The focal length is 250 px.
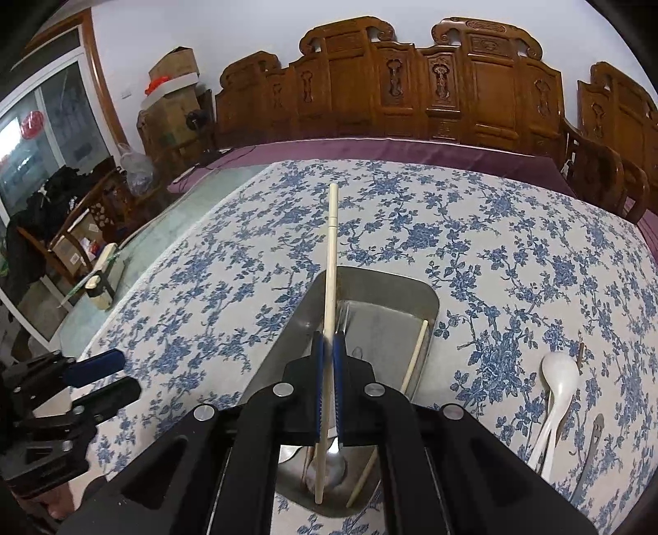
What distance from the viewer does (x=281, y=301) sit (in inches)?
12.32

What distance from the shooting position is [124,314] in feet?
1.18

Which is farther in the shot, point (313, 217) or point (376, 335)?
point (313, 217)

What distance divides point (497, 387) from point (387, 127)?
118.2 centimetres

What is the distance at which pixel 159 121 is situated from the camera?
1257 millimetres

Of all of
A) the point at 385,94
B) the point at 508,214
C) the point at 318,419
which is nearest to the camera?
the point at 318,419

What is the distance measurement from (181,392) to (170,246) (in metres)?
0.36

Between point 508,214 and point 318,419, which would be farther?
point 508,214

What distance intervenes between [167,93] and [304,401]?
6.543 ft

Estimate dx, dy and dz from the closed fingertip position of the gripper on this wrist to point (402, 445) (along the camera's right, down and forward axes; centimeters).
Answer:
(1.9, 0.8, -7.5)

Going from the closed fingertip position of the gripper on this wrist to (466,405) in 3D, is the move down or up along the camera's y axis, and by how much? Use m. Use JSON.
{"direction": "down", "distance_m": 0.078}

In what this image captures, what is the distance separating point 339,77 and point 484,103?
71.5cm

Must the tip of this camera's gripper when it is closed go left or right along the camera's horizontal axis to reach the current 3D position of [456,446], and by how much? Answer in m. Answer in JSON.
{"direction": "right", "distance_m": 0.034}

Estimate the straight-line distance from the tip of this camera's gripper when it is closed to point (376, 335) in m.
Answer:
0.13

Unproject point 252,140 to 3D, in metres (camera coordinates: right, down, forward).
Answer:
(-0.496, -0.903, 1.450)

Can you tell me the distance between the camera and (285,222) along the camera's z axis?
0.44 meters

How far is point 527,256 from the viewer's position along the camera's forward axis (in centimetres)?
27.8

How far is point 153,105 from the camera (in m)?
1.19

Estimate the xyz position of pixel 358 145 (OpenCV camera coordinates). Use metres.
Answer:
(0.139, -0.584, 1.006)

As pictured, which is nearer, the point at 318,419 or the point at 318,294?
the point at 318,419

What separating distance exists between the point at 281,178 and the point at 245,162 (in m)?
0.77

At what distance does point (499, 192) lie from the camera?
0.40 m

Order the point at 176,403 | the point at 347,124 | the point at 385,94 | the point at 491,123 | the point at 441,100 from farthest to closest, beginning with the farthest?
the point at 347,124 → the point at 385,94 → the point at 441,100 → the point at 491,123 → the point at 176,403

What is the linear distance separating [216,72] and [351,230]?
1.88 metres

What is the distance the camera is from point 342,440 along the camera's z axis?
0.218 ft

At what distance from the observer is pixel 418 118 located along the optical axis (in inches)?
36.92

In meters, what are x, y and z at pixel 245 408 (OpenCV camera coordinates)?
(-0.025, 0.041, 0.068)
